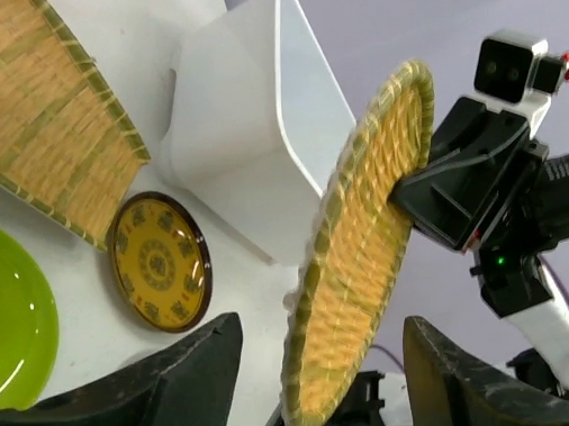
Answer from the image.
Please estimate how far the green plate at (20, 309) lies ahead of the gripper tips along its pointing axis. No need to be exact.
9 cm.
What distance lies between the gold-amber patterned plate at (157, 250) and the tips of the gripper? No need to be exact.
37 cm.
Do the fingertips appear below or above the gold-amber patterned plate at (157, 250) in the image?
Below.
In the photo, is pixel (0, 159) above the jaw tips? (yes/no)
Yes.
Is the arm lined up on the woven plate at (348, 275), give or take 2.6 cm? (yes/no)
No.
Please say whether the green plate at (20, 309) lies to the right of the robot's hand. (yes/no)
No.
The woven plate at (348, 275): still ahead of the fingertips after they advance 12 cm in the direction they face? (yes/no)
No.
